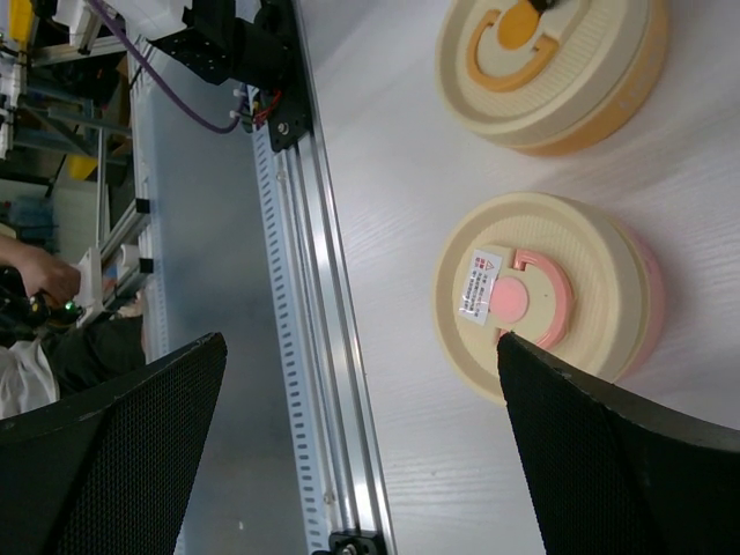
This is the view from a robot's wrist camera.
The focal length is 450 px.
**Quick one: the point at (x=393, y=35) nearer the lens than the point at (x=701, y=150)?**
No.

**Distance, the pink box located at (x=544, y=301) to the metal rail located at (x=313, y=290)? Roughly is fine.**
29 centimetres.

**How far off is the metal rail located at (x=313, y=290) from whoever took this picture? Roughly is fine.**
48 centimetres.

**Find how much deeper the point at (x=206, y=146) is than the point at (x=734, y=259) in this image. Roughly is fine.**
47 centimetres.

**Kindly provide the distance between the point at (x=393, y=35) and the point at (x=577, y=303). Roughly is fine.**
31 centimetres.

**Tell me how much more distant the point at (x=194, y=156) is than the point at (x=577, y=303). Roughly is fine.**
50 centimetres.

